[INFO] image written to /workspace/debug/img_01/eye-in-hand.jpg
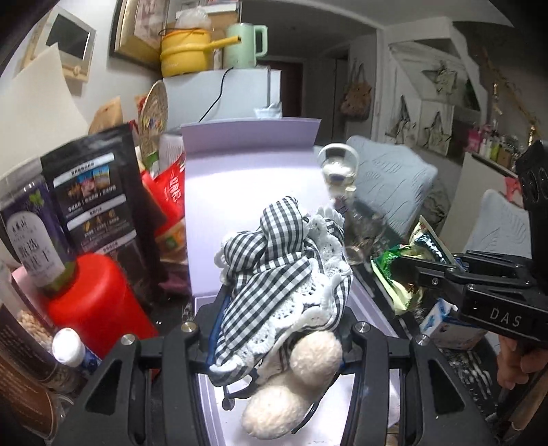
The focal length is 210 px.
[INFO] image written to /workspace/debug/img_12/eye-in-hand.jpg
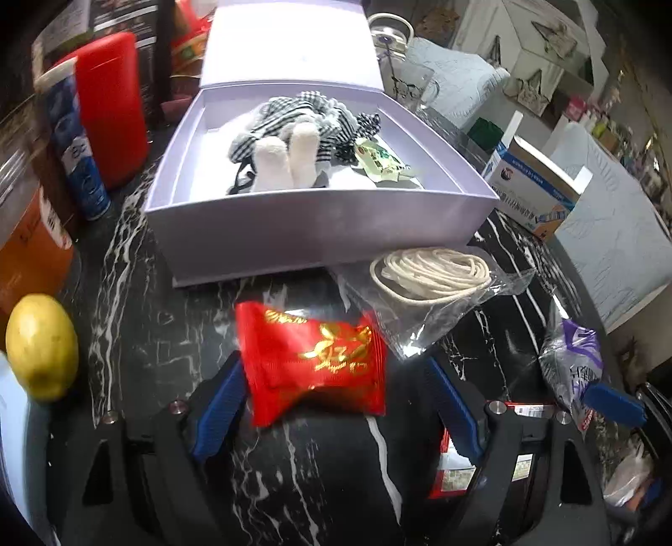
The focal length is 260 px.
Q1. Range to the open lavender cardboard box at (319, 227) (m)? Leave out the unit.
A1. 0.131

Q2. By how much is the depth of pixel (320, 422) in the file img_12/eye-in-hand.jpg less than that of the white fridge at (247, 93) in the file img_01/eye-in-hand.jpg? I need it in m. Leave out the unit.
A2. 0.628

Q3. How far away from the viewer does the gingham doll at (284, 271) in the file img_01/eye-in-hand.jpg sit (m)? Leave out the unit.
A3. 0.082

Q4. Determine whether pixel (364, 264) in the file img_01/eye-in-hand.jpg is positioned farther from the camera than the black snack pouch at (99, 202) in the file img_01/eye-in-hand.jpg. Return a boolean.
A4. True

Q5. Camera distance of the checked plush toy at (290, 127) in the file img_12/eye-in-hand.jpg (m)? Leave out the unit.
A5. 0.135

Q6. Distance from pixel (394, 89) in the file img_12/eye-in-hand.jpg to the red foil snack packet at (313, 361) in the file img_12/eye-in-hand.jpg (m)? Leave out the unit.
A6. 0.404

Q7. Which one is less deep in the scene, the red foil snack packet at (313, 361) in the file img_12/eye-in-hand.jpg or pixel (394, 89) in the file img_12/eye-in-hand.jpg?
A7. red foil snack packet at (313, 361) in the file img_12/eye-in-hand.jpg

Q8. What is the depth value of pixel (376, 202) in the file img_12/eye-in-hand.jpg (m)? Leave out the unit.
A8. 0.128

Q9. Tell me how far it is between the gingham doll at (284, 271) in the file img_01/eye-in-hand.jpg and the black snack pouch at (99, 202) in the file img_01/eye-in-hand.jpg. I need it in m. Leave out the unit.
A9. 0.236

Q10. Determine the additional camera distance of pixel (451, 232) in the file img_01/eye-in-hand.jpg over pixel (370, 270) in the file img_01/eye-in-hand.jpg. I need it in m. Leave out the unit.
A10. 0.882

